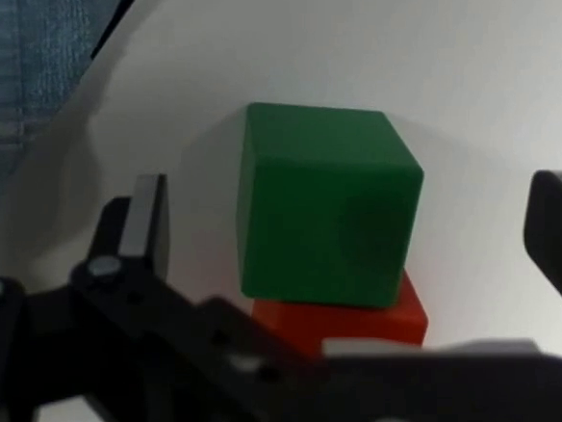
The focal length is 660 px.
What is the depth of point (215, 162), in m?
0.245
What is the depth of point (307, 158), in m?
0.192
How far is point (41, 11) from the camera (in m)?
0.216
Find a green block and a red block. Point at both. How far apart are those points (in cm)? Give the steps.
Green block: pixel (330, 177), depth ≈ 19.1 cm
Red block: pixel (304, 324), depth ≈ 21.0 cm
Difference in the image plane ≈ 4.9 cm
Depth difference = 21.0 − 19.1 = 1.9 cm
Total distance = √(difference in the image plane² + depth difference²) = √(4.9² + 1.9²) = 5.3 cm
